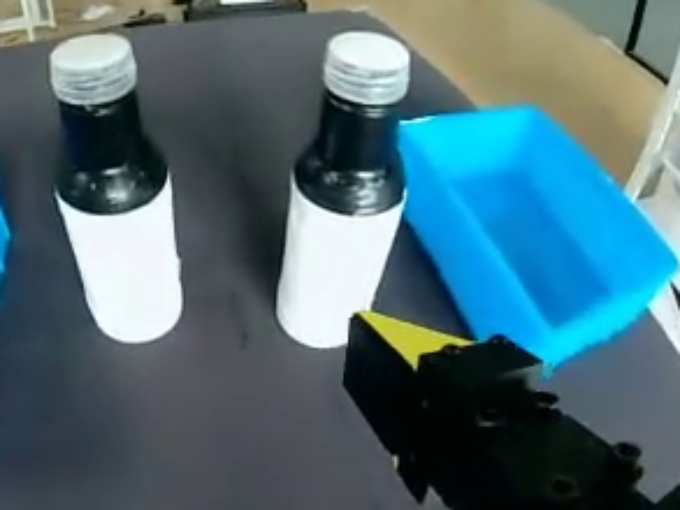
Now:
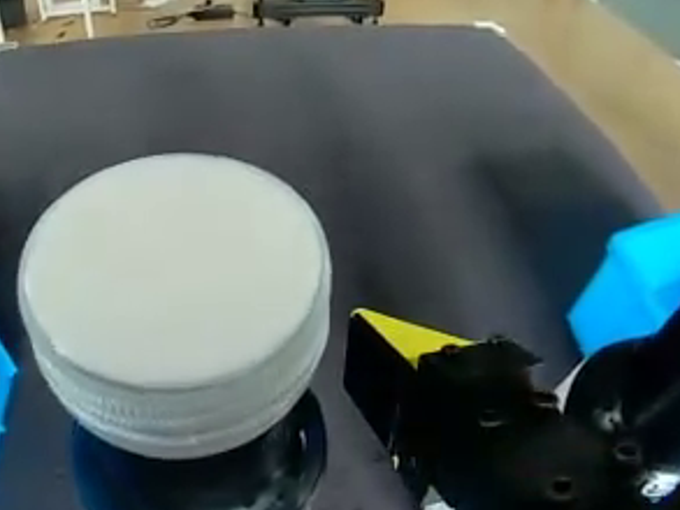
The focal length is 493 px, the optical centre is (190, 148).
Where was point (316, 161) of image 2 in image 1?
[207, 108]
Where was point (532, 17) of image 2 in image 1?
[457, 8]
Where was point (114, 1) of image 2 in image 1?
[54, 16]
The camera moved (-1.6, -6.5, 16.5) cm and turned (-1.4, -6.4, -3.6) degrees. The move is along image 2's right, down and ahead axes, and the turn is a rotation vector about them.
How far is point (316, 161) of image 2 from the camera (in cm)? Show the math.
In image 1: (207, 108)
Lens distortion: small
Corrected for the turn = (207, 108) rotated by (1.4, 6.4, 3.6) degrees = (266, 98)
Shift in y = 98 - 161 = -63 px
Pixels from centre = 98 - 148 = -50 px
Depth = (focal length * move down - pixels from centre * move ahead) / shift = (493 * (-6.5) - (-50) * 16.5) / (-63) = (-3204.5 - (-825)) / (-63) = -2379.5 / (-63) = 37.8 cm
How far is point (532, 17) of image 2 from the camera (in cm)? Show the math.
In image 1: (457, 8)
Lens distortion: too large to triangulate
Depth ≈ 247.7 cm
